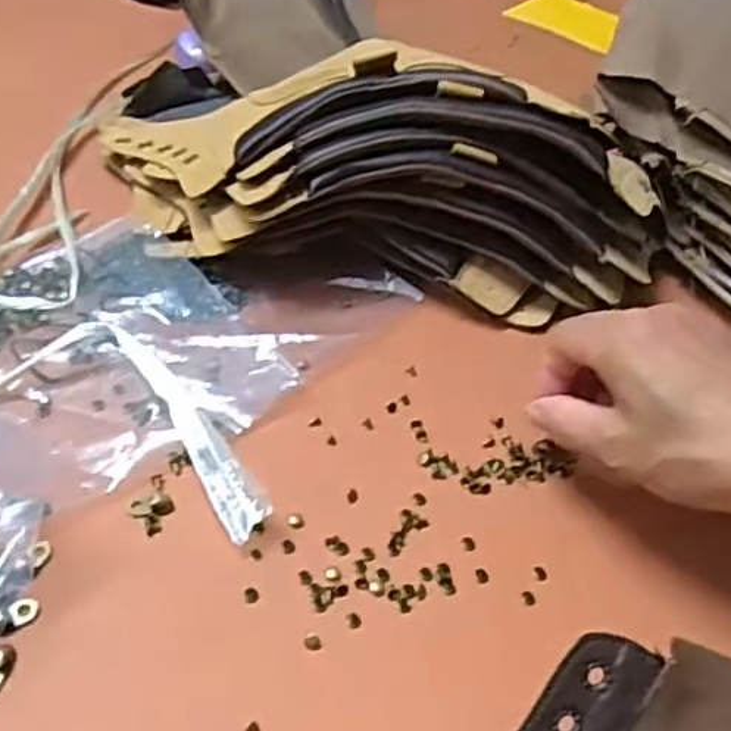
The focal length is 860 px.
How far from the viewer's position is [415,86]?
42.1 cm

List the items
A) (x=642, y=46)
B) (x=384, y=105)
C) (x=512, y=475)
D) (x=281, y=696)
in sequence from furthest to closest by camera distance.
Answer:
(x=642, y=46), (x=384, y=105), (x=512, y=475), (x=281, y=696)

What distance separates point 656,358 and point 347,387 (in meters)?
0.146

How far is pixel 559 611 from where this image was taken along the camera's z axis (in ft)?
1.098

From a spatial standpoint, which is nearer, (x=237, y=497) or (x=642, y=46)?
(x=237, y=497)

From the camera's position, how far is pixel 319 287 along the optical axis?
45.3cm

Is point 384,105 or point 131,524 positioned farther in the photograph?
point 384,105

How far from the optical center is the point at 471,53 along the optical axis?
65.9 centimetres

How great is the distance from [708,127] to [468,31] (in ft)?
0.964

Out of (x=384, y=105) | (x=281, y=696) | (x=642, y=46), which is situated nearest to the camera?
(x=281, y=696)

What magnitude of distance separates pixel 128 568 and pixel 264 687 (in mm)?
70

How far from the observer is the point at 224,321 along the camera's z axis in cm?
41.9

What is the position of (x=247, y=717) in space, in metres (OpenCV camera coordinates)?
(-0.040, 0.119, 0.292)

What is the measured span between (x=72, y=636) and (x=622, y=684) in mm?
186

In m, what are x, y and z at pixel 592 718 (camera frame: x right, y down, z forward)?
(0.064, 0.100, 0.246)

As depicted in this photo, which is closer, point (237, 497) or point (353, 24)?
point (237, 497)

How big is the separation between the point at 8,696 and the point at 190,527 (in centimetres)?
8.7

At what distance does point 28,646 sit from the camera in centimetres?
30.0

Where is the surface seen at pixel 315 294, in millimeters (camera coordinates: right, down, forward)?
(-26, -37, 448)

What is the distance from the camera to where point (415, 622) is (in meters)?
0.324

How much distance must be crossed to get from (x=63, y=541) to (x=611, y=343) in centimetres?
22.0

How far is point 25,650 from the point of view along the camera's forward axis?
299 millimetres

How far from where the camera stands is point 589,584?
34.4 centimetres
